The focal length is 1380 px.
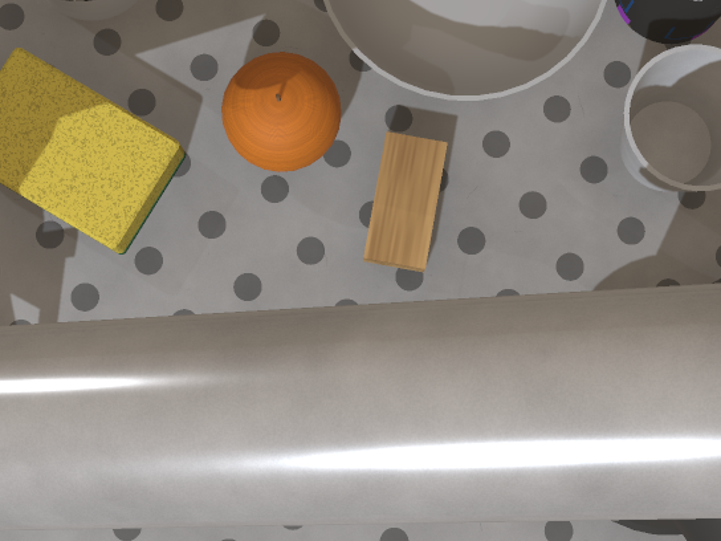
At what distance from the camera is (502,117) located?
84.9cm

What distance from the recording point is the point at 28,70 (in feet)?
2.674

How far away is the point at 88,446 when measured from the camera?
19.43 inches

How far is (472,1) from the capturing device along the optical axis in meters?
0.853

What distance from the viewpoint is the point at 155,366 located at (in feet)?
1.623

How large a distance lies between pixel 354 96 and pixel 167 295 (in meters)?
0.167

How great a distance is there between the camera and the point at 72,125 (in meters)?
0.812

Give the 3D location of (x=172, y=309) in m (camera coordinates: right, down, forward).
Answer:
(-0.113, 0.024, 0.836)

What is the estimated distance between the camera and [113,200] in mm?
807

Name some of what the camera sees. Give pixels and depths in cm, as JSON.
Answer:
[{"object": "block", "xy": [404, 202], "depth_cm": 82.4}, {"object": "cup", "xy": [695, 121], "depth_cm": 84.6}]

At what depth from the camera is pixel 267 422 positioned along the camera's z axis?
476 mm

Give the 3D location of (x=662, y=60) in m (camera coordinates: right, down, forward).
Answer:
(0.171, -0.119, 0.776)
